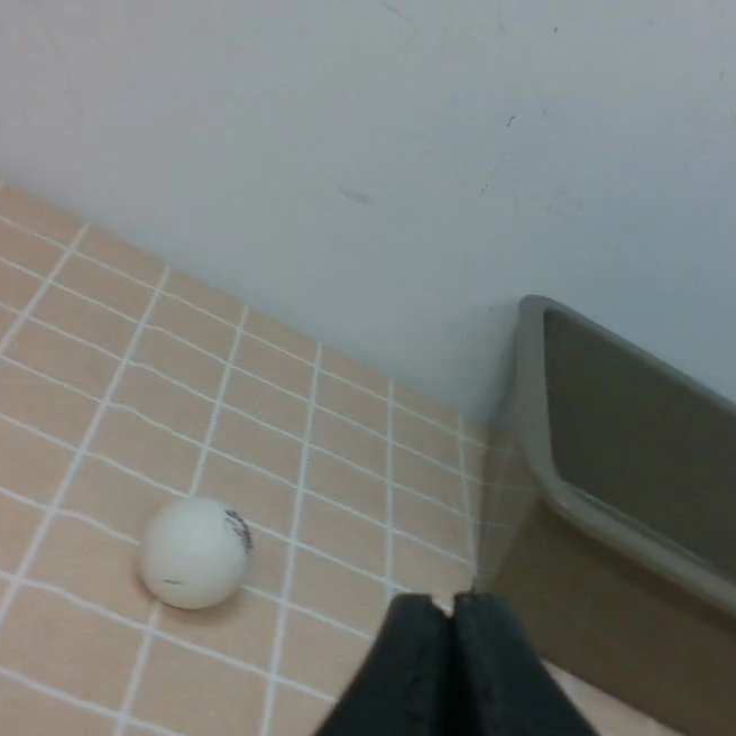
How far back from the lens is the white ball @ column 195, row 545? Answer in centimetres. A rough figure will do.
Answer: About 34cm.
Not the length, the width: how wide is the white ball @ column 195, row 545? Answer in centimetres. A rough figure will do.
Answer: I'd put it at 4cm.
